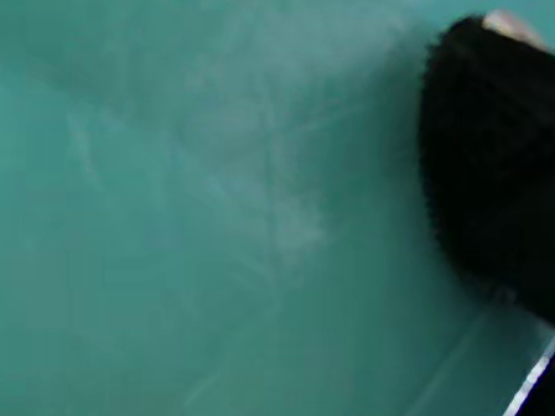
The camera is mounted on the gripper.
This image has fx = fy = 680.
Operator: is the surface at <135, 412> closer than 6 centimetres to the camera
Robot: no
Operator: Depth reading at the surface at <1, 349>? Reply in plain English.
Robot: The surface at <1, 349> sits about 10 centimetres away.
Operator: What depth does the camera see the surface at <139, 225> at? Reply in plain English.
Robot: The camera is 11 centimetres from the surface at <139, 225>.
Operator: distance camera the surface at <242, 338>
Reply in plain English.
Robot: The surface at <242, 338> sits about 11 centimetres away.
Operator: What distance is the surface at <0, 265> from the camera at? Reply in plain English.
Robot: Depth: 11 centimetres.
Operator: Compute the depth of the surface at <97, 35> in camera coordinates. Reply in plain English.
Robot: Maybe 12 centimetres.
